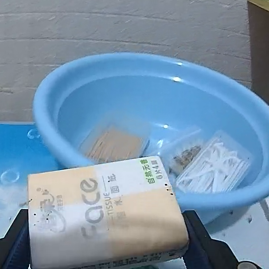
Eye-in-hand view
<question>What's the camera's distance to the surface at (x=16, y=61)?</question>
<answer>0.699 metres</answer>
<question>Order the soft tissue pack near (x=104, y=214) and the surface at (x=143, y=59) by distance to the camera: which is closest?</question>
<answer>the soft tissue pack near (x=104, y=214)</answer>
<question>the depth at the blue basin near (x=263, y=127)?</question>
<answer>0.278 metres</answer>
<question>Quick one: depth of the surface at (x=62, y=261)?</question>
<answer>0.088 metres</answer>
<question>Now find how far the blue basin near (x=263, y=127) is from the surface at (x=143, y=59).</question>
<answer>0.176 metres</answer>
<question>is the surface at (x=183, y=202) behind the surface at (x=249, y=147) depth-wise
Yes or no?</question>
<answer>no</answer>
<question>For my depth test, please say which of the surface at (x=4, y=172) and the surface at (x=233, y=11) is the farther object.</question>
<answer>the surface at (x=233, y=11)</answer>
